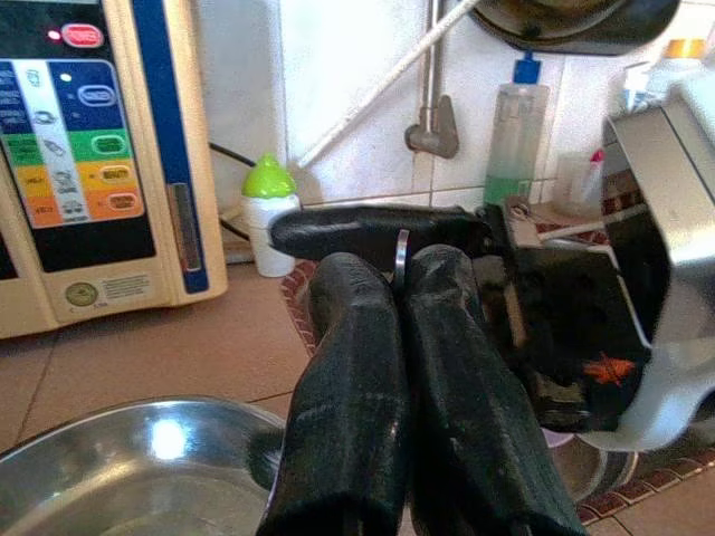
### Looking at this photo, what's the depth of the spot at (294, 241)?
15.4 centimetres

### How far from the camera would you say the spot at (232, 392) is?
29.1 centimetres

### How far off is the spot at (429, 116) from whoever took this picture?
50.2 centimetres

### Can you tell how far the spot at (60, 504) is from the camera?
21.1 centimetres

